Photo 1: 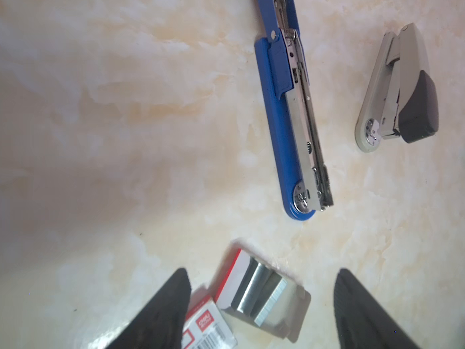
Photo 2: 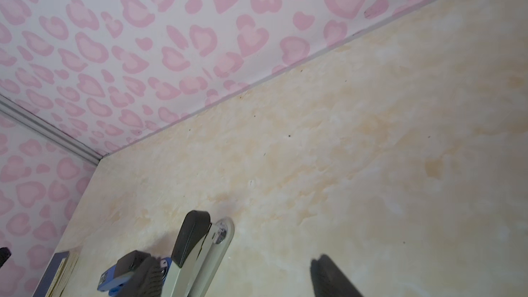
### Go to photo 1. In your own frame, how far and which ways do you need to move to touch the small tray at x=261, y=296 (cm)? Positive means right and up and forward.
0.2, -8.5, 4.9

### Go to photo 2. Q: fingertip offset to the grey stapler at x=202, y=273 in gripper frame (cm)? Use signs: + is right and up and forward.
-4.2, -22.4, 15.2

